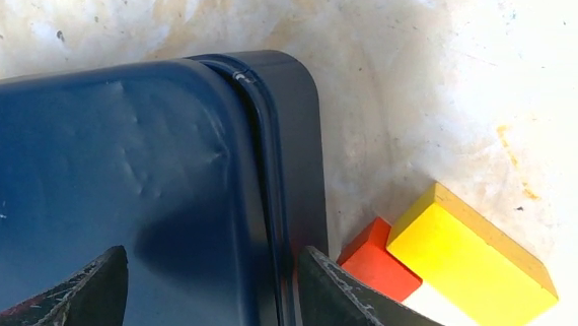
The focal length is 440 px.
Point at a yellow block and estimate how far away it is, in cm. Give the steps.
Pixel: (479, 268)
Endpoints: (447, 298), (500, 231)
Size in pixels = √((500 − 447)² + (298 − 231)²) = 85 px
Actual size ≈ 3.1 cm
Distance from the camera = focal length × actual size / size in pixels = 440 × 3.1 / 85 = 16.0 cm
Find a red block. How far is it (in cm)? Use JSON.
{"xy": [365, 260], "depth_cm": 16.5}
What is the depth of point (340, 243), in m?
0.194
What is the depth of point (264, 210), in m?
0.142
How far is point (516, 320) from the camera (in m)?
0.147
